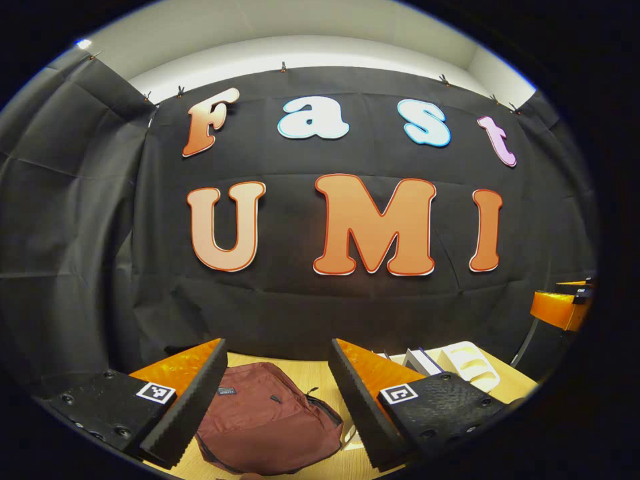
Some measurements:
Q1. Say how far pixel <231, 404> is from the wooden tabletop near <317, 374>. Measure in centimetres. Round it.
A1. 33 centimetres

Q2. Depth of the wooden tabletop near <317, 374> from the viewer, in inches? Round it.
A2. 23 inches

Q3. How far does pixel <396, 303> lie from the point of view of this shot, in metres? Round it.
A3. 0.64 metres

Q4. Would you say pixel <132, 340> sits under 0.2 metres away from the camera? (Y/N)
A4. N

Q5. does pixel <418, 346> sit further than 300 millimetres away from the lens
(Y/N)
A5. Y

